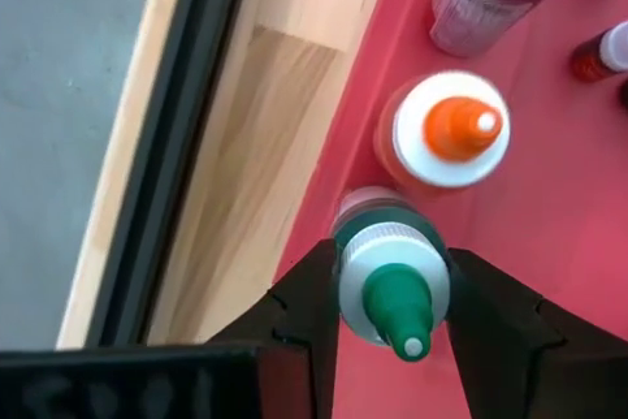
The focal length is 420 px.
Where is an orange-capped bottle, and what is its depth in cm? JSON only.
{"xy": [453, 134], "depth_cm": 9.1}
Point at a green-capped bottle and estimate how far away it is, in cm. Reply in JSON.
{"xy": [388, 277], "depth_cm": 9.1}
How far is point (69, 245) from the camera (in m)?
1.059
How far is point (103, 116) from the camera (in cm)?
103.4
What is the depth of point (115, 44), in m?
1.019
